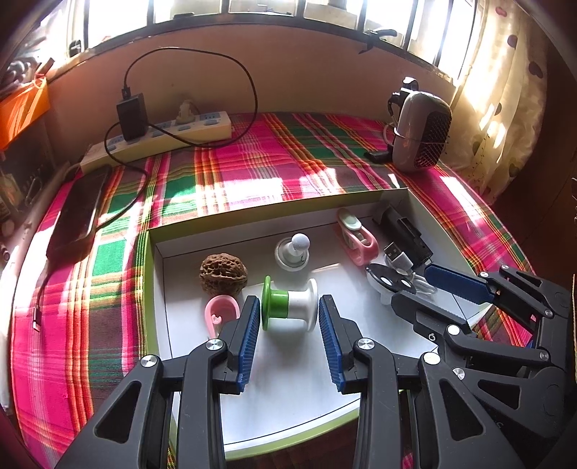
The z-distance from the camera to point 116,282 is 142 mm.
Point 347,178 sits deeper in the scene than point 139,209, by 67 mm.
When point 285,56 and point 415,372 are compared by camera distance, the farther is point 285,56.
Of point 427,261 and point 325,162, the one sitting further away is point 325,162.
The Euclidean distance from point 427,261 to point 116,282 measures 285 mm.
